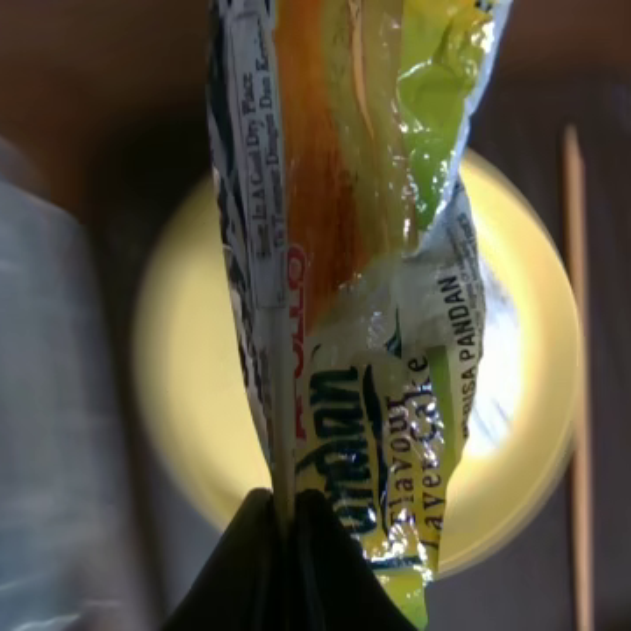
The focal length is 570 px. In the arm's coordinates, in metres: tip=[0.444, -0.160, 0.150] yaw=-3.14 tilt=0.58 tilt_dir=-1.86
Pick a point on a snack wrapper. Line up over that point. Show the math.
Snack wrapper: pixel (389, 300)
Where the gripper would land: (212, 432)
Offset right in the picture ≈ 0.019 m
Offset up in the picture ≈ 0.037 m
Picture right, in the arm's axes = (cos(yaw), sin(yaw)) = (cos(-3.14), sin(-3.14)) = (-1.000, -0.002)
Picture up, in the arm's axes = (-sin(yaw), cos(yaw)) = (0.002, -1.000)
Move = offset right × picture right + offset up × picture up = 0.019 × (-1.000, -0.002) + 0.037 × (0.002, -1.000) = (-0.019, -0.037) m
New position = tip + move = (0.444, -0.160) + (-0.019, -0.037) = (0.425, -0.197) m
Length of the move = √((-0.019)² + (-0.037)²) = 0.042 m
Lined up to begin with (within 0.02 m)? 0.042 ≥ 0.02, so no
